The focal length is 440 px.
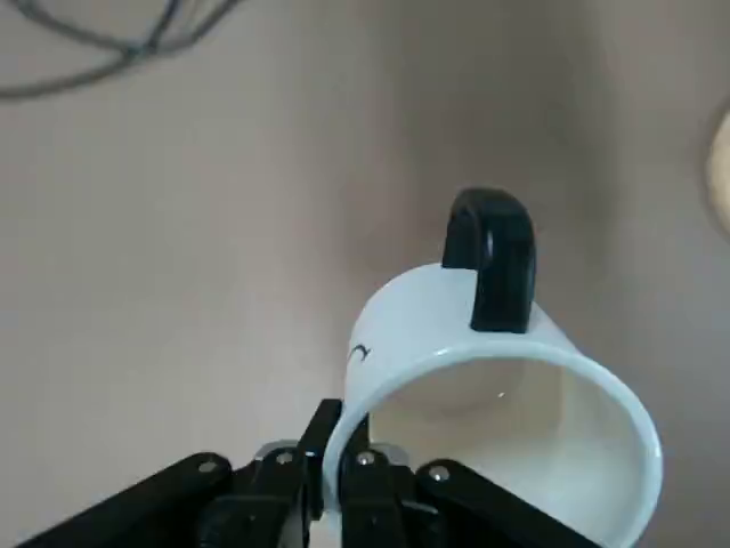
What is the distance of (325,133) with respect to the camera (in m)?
0.349

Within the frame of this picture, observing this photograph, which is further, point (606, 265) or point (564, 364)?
point (606, 265)

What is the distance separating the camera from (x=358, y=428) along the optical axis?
0.406 ft

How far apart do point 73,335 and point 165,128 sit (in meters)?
0.185

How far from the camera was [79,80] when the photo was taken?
351 mm

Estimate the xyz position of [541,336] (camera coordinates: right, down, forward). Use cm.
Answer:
(4.5, 1.5, 11.5)

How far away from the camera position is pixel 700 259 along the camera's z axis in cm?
34.8

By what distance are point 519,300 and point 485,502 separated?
0.159 feet

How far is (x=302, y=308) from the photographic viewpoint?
0.355 meters

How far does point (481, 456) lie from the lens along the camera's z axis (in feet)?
0.594

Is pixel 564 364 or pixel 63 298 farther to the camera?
pixel 63 298

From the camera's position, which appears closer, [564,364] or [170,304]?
[564,364]

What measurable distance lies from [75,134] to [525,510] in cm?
40.9

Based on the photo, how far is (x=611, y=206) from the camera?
1.139 feet

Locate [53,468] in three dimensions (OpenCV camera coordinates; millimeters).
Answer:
(-261, 157, 365)

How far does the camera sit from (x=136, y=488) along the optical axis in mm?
98

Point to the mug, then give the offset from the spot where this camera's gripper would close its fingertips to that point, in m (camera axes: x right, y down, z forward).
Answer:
(502, 377), offset (0.068, -0.008, 0.040)

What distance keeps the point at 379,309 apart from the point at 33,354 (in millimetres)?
351
